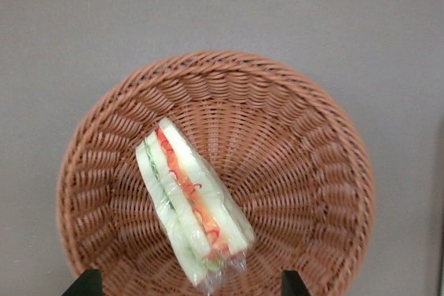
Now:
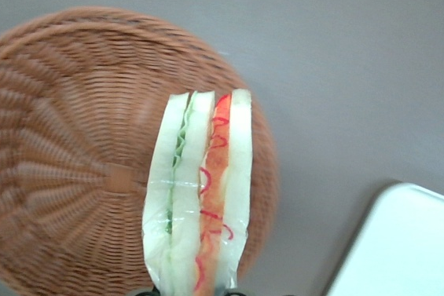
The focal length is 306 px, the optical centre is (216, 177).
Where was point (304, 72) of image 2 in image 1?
[338, 42]
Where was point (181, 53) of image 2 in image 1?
[234, 72]
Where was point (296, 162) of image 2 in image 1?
[364, 127]
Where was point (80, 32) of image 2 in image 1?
[139, 94]
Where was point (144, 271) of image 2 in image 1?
[265, 285]
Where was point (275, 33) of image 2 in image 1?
[297, 20]
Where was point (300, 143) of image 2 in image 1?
[360, 107]
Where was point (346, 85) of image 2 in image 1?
[382, 37]
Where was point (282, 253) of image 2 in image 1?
[385, 217]
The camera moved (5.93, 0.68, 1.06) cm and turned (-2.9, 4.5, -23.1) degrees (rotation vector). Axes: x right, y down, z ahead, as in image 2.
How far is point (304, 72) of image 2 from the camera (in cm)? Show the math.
In image 1: (338, 42)
Lens distortion: small
Without the rotation = (338, 42) rotated by (2.9, -4.5, 23.1) degrees = (359, 82)
Disparity in x = 359 − 304 = 55 px
Pixels from centre = 359 − 216 = 143 px
Depth = (focal length × move right − pixels from centre × move ahead) / disparity = (306 × 5.93 − 143 × 1.06) / 55 = (1814.58 − 151.58) / 55 = 1663 / 55 = 30.2 cm
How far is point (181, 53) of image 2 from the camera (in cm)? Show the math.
In image 1: (234, 72)
Lens distortion: small
Without the rotation = (234, 72) rotated by (2.9, -4.5, 23.1) degrees = (254, 67)
Disparity in x = 254 − 181 = 73 px
Pixels from centre = 254 − 216 = 38 px
Depth = (focal length × move right − pixels from centre × move ahead) / disparity = (306 × 5.93 − 38 × 1.06) / 73 = (1814.58 − 40.28) / 73 = 1774.3 / 73 = 24.3 cm
